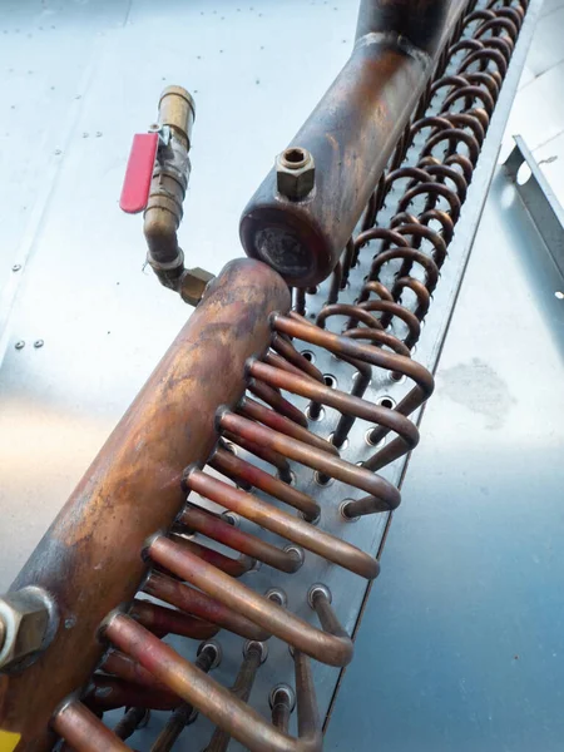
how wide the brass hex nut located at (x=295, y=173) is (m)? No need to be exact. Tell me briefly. Somewhere near 0.03 m.
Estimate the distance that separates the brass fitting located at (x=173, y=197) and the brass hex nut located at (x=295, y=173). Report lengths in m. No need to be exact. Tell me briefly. Around 0.13 m, point to point.
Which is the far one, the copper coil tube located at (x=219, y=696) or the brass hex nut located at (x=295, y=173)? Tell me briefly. The brass hex nut, I'd say.
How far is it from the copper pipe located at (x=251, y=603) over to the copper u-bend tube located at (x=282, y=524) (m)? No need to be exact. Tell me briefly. Straight line: 0.07 m.
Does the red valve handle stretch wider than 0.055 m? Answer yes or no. no
